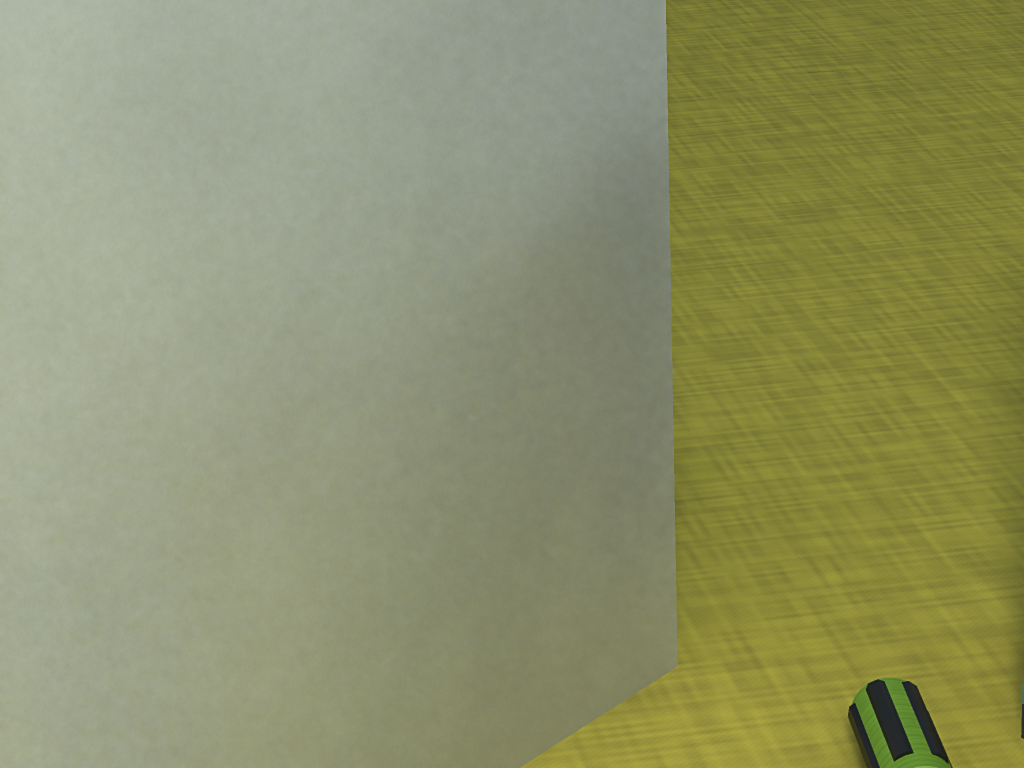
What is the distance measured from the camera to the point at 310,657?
0.706 metres

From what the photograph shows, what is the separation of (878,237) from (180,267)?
59.0cm

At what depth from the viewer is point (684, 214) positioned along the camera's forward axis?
122.7 cm

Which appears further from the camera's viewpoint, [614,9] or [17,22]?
[614,9]

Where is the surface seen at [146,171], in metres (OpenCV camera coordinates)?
(-0.078, -0.045, 0.630)

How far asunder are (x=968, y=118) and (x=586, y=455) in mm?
611

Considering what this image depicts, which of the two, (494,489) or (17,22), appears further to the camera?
(494,489)

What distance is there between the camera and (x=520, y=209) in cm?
73.7

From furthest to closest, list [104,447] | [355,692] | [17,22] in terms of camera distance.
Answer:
[355,692] > [104,447] > [17,22]

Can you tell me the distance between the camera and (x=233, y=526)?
67.5cm

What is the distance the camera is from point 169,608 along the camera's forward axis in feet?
2.176

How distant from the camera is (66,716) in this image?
25.34 inches

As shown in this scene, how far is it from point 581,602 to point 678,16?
0.792m

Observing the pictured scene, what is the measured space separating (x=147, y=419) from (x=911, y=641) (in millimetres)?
289

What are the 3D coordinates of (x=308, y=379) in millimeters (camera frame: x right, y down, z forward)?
(-47, -1, 685)

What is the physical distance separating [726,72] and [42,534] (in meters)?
0.853

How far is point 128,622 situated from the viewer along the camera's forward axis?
65.3cm

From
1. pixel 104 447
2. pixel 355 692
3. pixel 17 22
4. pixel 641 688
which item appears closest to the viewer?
pixel 17 22

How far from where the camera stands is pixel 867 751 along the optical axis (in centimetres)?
75.9

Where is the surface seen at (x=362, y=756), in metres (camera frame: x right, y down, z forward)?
(-0.037, 0.093, 0.730)

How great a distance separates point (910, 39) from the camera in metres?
1.480

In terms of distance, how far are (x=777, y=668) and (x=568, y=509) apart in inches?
3.72
